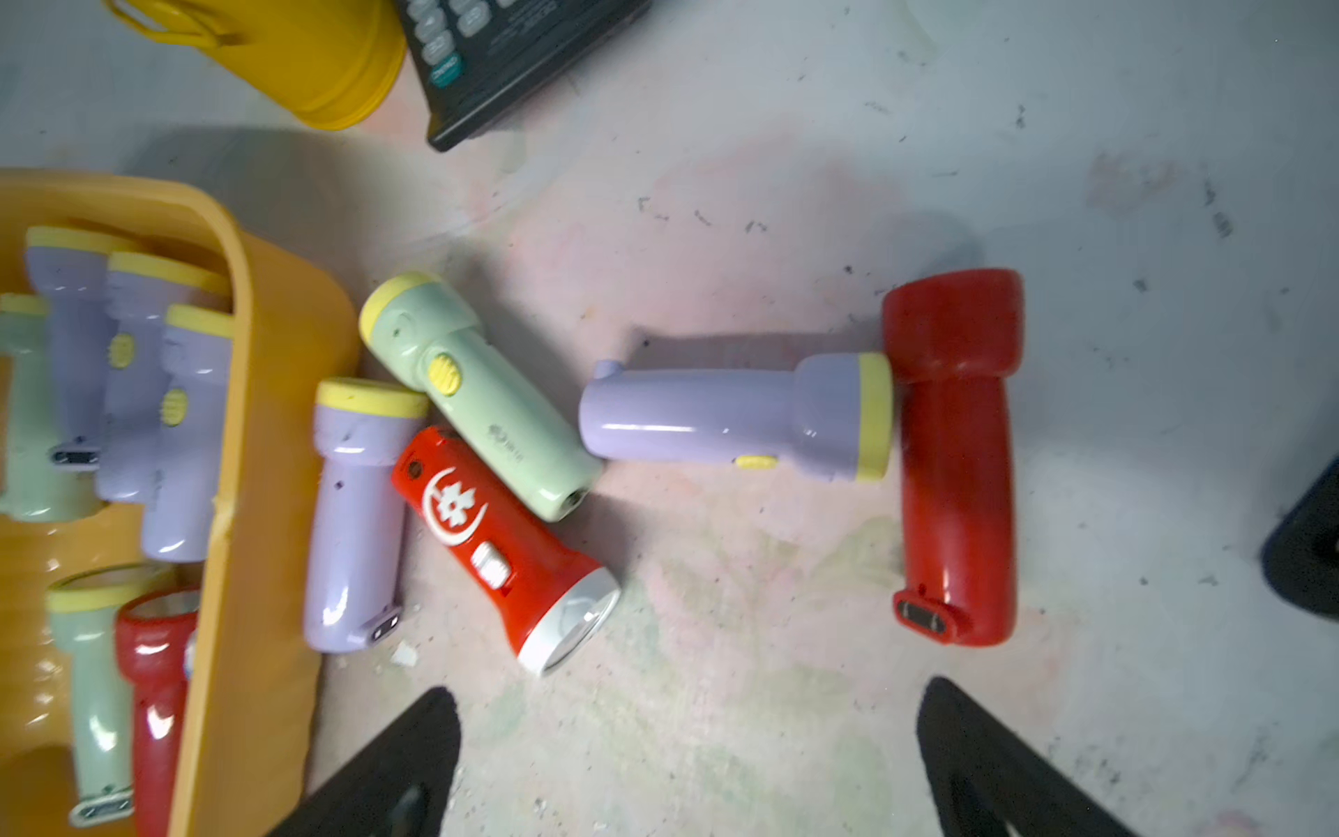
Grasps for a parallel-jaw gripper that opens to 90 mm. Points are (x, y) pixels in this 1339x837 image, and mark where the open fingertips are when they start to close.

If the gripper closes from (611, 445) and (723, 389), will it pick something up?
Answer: No

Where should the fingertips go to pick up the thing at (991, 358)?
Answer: [[661, 485], [670, 350]]

